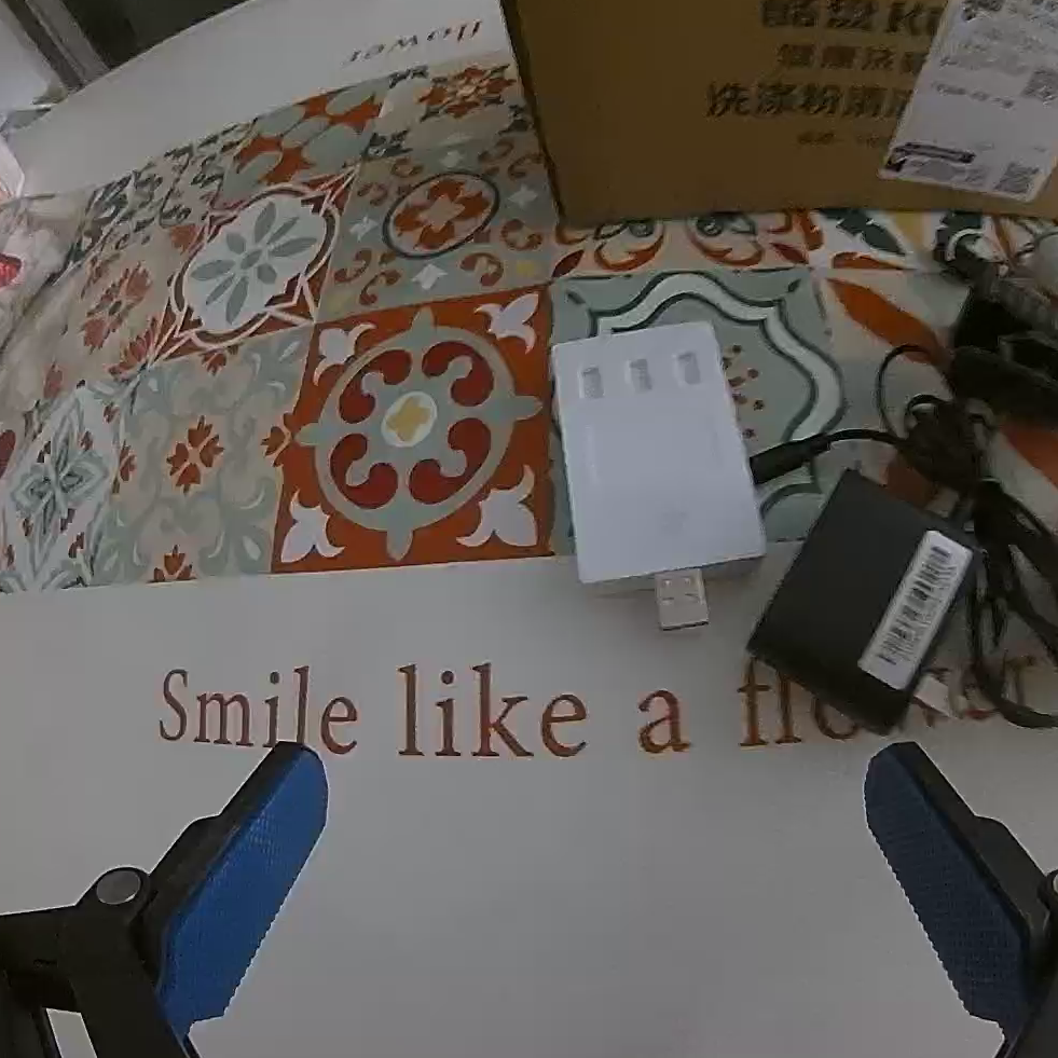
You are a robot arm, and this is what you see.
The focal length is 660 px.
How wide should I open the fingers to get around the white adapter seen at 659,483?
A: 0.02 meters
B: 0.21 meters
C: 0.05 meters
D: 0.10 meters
C
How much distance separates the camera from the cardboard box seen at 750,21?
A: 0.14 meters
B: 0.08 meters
A
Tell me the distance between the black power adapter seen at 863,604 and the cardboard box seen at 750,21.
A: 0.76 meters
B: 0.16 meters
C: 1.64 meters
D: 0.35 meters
B
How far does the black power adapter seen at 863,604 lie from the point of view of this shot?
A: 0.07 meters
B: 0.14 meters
B
